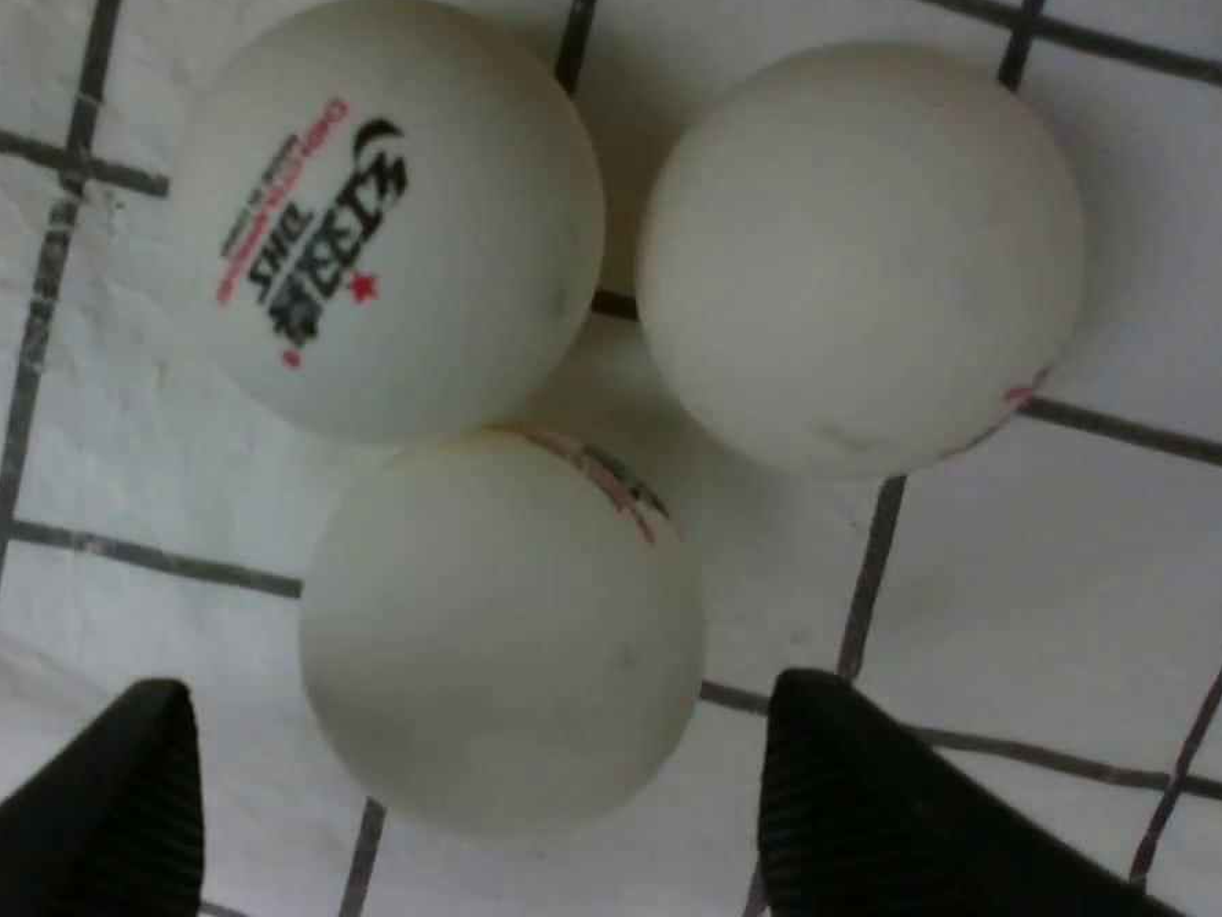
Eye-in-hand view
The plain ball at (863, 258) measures 38 millimeters across.
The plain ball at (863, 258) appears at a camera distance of 102 millimeters.
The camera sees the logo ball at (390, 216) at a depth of 96 millimeters.
